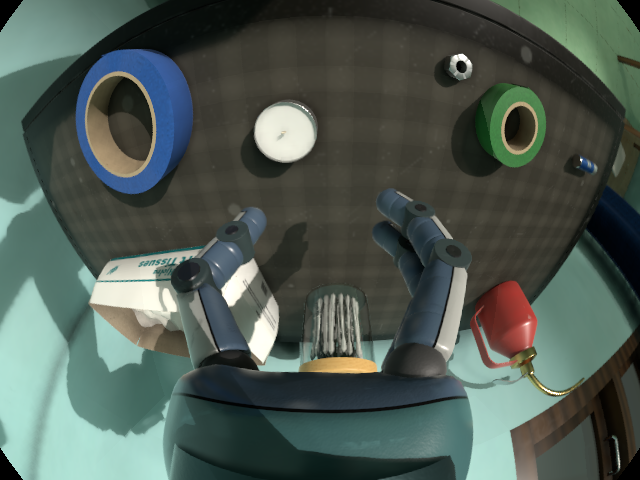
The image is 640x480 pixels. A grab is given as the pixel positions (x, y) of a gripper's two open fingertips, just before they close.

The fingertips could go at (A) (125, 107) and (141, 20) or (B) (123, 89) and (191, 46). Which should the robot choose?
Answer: A

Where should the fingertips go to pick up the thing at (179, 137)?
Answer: [[140, 147], [156, 193]]

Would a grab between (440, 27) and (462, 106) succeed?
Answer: Yes

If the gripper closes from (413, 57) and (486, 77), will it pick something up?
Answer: No

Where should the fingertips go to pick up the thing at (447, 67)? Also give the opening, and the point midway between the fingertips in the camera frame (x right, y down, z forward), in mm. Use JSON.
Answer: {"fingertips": [[451, 37], [458, 94]], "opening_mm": 40, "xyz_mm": [88, -112, 100]}

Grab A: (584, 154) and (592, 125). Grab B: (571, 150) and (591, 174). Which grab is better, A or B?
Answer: B

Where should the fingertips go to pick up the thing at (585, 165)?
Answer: [[577, 177], [587, 149]]

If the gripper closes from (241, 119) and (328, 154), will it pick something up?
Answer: Yes

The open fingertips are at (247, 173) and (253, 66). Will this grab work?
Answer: No

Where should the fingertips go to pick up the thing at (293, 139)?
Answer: [[248, 105], [325, 154]]

